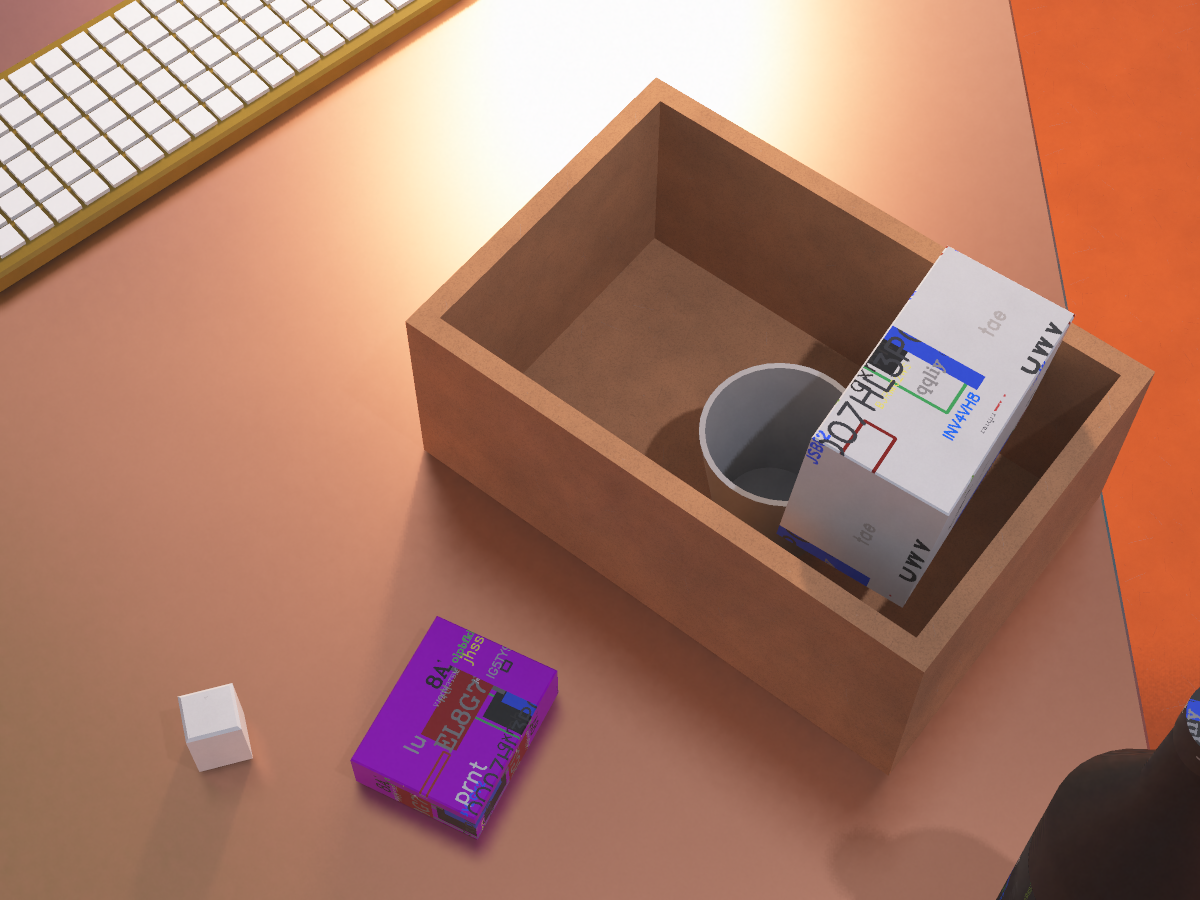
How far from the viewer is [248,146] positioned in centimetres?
115.1

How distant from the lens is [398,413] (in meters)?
1.05

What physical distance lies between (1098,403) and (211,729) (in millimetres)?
457

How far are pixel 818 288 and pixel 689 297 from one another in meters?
0.08

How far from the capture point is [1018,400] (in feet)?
2.84

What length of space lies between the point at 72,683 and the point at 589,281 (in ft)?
1.14

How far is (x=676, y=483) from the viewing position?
35.13 inches

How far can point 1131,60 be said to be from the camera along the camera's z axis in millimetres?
2015

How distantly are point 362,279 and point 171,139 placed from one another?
14.6 cm

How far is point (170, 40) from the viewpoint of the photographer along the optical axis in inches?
46.12

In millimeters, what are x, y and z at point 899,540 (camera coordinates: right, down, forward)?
(133, 40, 860)

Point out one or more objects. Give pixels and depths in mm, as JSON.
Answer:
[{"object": "block", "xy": [215, 727], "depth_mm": 916}]

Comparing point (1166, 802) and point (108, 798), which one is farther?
point (108, 798)

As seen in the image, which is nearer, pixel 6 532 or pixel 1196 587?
pixel 6 532

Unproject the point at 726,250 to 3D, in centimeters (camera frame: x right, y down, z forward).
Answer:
(7.0, -11.0, 107.2)

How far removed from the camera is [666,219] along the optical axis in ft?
3.58

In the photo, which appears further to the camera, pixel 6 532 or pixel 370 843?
pixel 6 532

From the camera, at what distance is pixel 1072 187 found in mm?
1928
